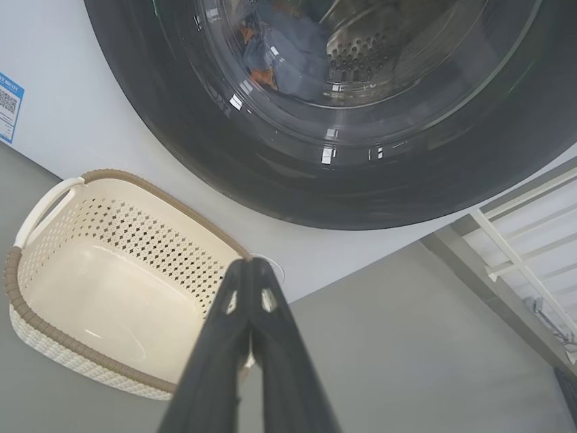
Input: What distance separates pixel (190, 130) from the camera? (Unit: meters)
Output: 0.349 meters
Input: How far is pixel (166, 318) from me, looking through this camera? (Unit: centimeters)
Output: 50.4 centimeters
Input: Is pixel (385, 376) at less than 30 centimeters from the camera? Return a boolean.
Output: false
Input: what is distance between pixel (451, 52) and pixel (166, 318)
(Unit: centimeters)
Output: 51.2 centimeters
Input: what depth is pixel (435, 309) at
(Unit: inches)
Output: 45.8 inches
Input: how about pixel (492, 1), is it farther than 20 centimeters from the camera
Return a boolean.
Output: true
